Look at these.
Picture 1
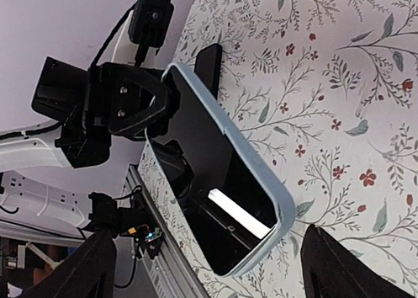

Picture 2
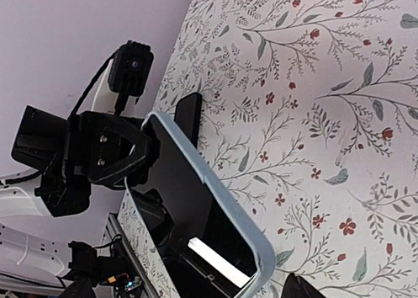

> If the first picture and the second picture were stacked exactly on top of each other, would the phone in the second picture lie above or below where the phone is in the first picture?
Below.
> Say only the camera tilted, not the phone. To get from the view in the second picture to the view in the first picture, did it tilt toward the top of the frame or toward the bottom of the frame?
Toward the bottom of the frame.
